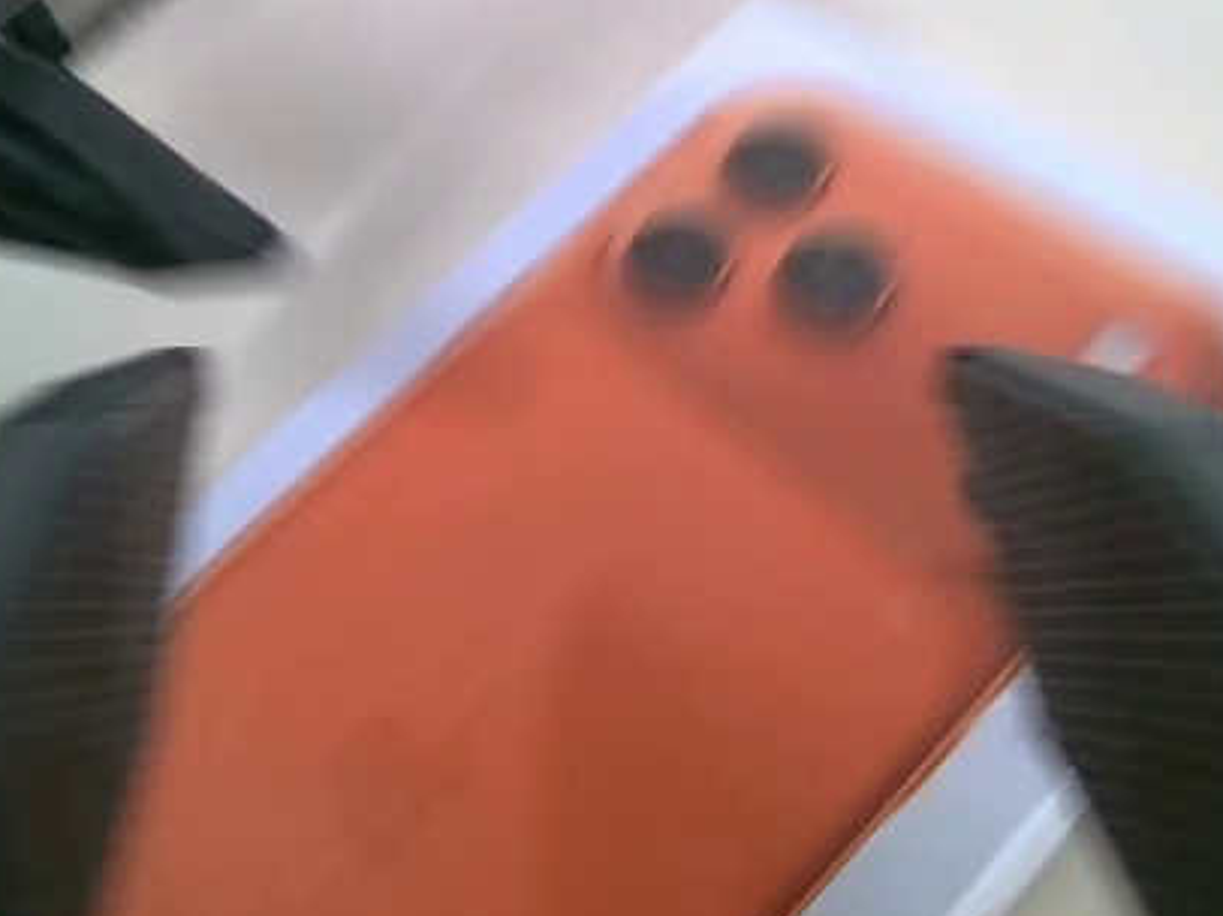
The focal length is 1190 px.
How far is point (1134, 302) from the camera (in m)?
0.152
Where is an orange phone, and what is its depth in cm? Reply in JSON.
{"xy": [405, 806], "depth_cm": 12.6}
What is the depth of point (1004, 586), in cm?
9.2
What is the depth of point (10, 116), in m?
0.141
